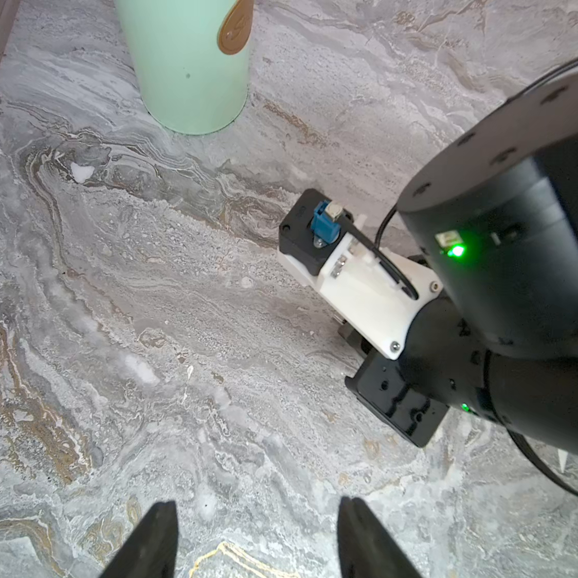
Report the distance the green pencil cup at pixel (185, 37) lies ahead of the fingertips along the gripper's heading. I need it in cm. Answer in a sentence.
The axial distance from the jaws to the green pencil cup at pixel (185, 37) is 23.7 centimetres.
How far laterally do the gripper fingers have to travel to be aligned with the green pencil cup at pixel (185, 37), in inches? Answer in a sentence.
Seen from the wrist camera, the green pencil cup at pixel (185, 37) is offset from the fingertips by 2.0 inches left.
